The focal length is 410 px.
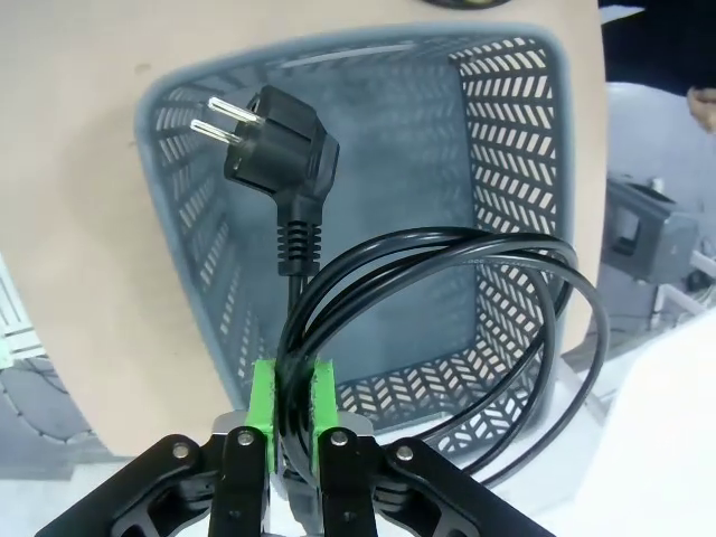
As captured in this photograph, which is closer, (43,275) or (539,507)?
(43,275)

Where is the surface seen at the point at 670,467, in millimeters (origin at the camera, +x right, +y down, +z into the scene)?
(708, 430, 654)

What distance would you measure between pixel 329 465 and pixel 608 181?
1515 millimetres

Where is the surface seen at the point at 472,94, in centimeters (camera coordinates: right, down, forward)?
(8.8, -14.1, 28.4)

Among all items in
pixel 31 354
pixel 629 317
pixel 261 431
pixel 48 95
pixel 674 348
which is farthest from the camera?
pixel 629 317

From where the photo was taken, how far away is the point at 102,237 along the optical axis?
29.1cm

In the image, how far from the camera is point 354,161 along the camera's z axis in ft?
1.005

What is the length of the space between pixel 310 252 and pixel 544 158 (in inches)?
6.79

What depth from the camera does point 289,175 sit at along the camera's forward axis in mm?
123

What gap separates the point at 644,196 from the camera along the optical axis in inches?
43.66

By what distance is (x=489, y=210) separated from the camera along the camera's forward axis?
317 millimetres

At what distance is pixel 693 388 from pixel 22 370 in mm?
2167

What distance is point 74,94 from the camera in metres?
0.238

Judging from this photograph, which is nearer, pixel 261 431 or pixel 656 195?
pixel 261 431

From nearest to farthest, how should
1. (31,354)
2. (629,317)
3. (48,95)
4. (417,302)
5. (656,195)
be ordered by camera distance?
1. (48,95)
2. (417,302)
3. (31,354)
4. (656,195)
5. (629,317)

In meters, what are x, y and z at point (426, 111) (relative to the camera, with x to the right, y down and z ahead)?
(0.054, -0.130, 0.299)

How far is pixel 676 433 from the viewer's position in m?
0.621

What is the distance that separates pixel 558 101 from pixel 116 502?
258mm

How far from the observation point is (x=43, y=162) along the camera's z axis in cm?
25.2

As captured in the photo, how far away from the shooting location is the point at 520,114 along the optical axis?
235 millimetres

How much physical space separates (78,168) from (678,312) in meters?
2.557

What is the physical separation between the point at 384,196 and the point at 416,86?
9.2 centimetres

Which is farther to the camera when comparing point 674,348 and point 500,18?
point 674,348
